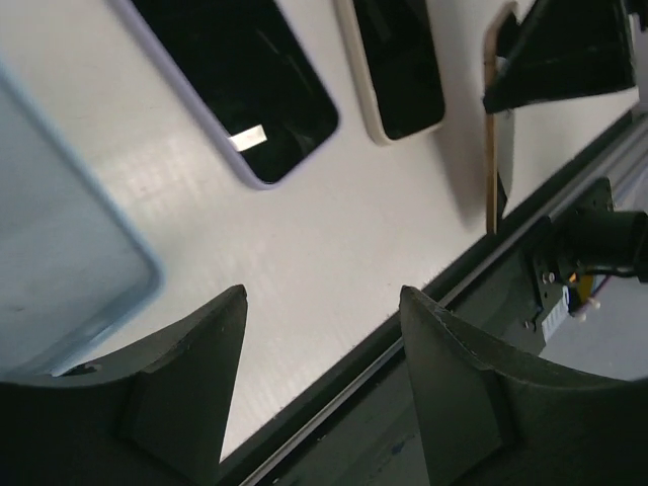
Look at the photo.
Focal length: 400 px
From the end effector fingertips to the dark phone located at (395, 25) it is 20.5 cm.
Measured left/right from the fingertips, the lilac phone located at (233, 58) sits 4.5 cm to the left.
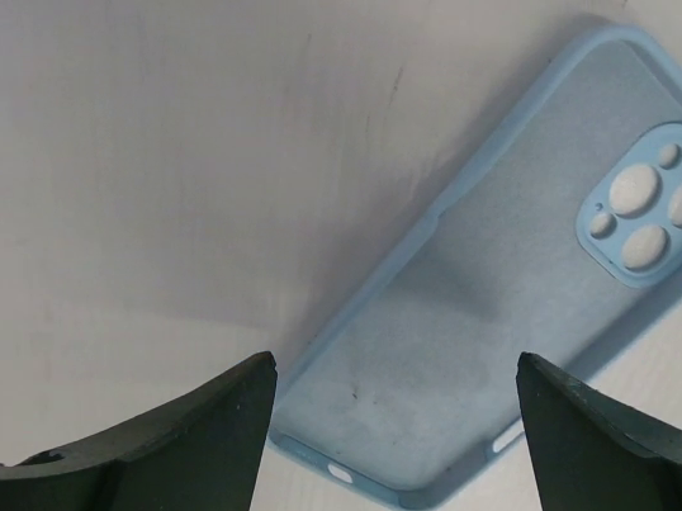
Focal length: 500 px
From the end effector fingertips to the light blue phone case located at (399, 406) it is 3.7 cm.
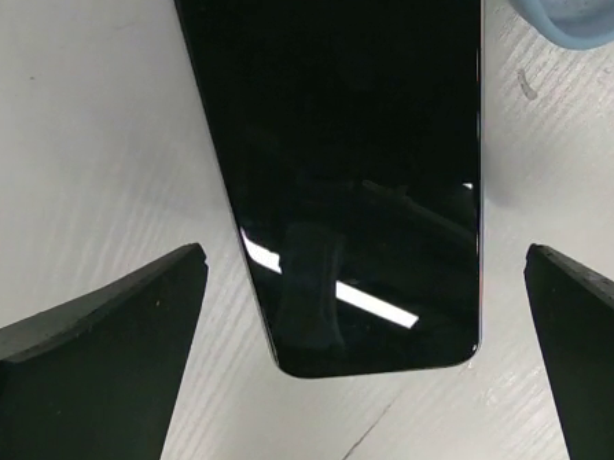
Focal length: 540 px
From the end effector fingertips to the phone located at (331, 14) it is 6.4 cm.
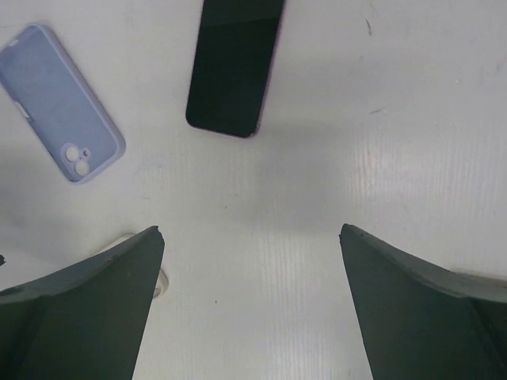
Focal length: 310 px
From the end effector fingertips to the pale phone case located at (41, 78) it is 29.9 cm.
